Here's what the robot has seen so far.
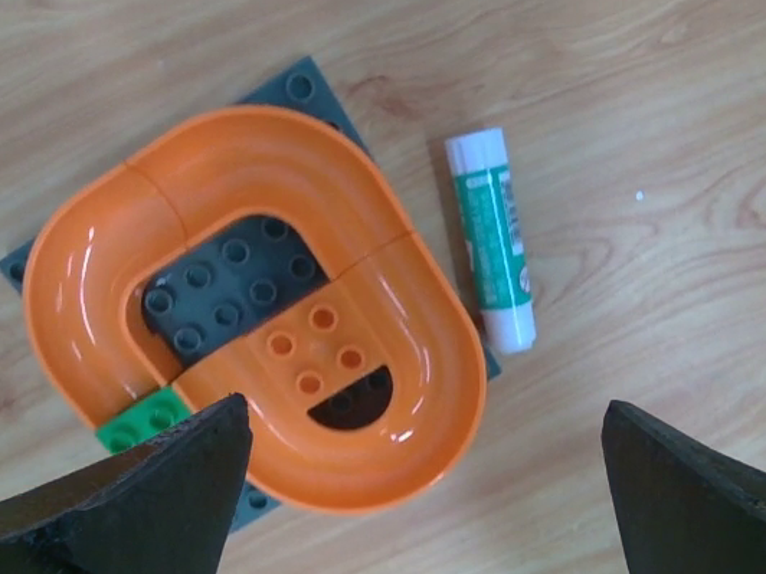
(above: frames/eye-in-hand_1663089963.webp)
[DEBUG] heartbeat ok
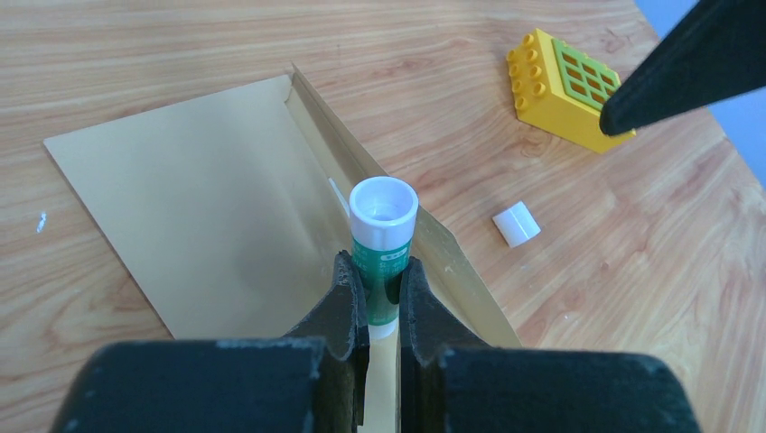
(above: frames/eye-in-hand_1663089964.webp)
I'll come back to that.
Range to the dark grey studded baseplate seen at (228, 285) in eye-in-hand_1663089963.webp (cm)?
The camera's distance to the dark grey studded baseplate seen at (228, 285) in eye-in-hand_1663089963.webp comes out to 21.1cm.
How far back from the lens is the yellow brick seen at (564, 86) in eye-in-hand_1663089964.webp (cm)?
The yellow brick seen at (564, 86) in eye-in-hand_1663089964.webp appears at a camera distance of 27.2cm.
